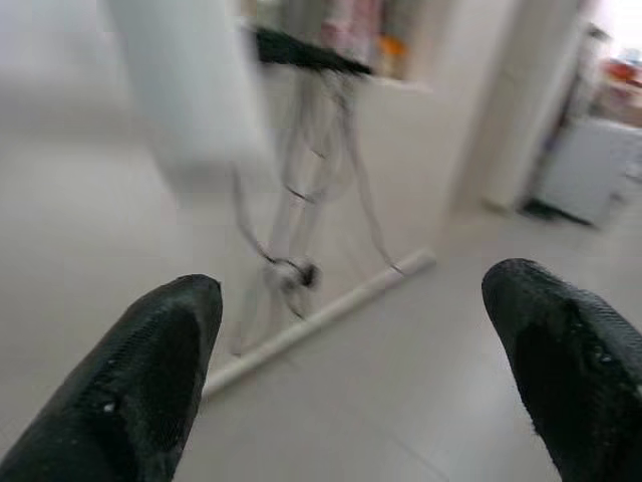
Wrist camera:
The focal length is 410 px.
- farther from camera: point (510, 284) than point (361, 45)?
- no
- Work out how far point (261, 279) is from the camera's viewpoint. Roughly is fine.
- approx. 98 centimetres
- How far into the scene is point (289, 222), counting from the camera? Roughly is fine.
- approx. 97 centimetres
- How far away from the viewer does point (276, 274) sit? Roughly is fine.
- approx. 101 centimetres
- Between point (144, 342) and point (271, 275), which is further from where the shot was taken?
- point (271, 275)
